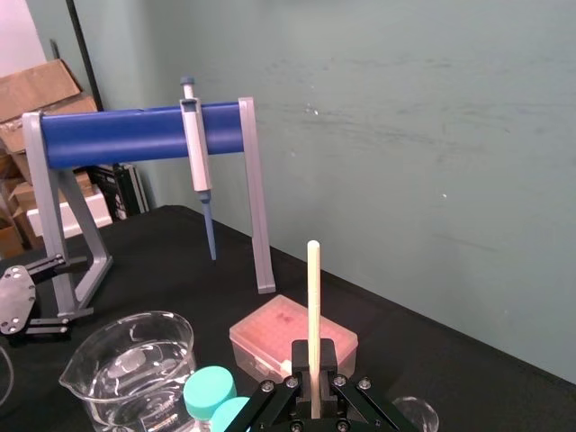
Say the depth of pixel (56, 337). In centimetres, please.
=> I'd estimate 34.8 cm.
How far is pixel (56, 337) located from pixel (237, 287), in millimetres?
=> Approximately 254 mm.
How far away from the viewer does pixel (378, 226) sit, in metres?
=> Roughly 0.822 m.
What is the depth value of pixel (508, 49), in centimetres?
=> About 53.0 cm from the camera.
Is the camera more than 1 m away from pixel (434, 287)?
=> nope
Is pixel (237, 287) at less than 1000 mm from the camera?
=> yep
